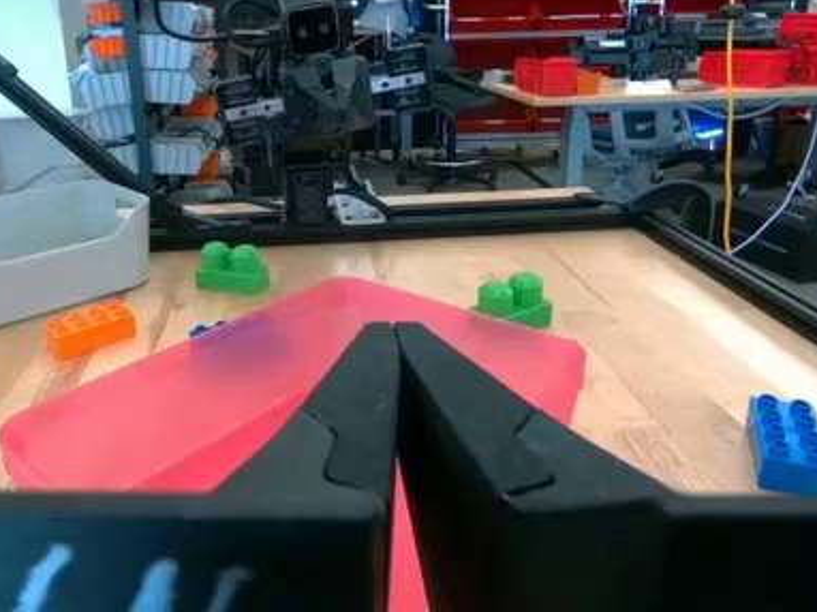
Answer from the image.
Along the approach direction, how far must the gripper still advance to reach the blue block located at <794, 461> (inches)? Round it.
About 7 in.
how far left right up down to get on the blue block located at <794, 461>
Report lengths in inches. Round it.
Slide 9 in right and 7 in down.
